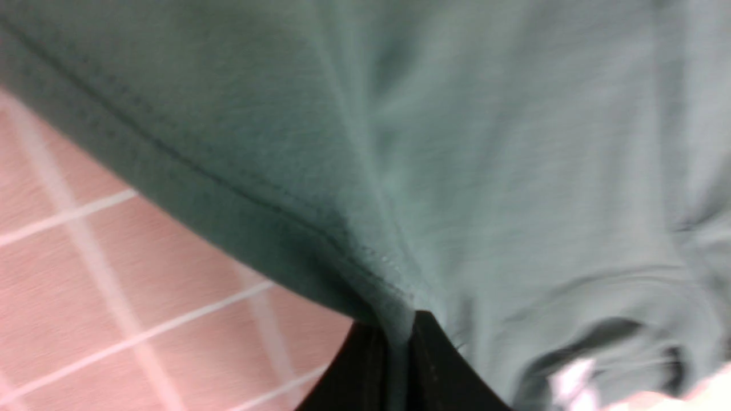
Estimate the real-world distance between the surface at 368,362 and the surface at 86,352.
About 0.148 m
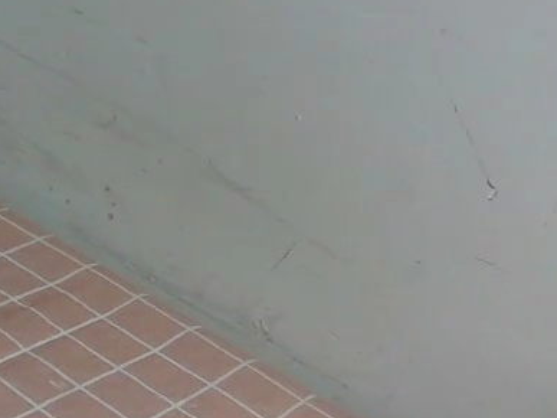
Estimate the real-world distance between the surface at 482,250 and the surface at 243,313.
About 0.186 m
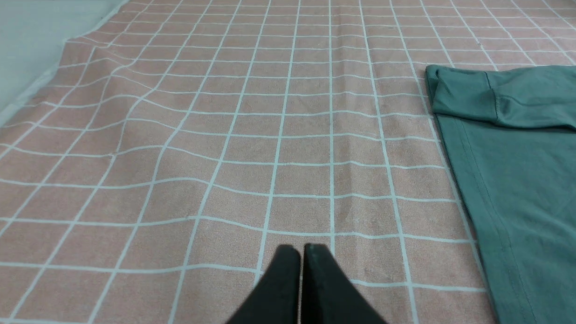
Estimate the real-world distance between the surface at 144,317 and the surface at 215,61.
About 0.350 m
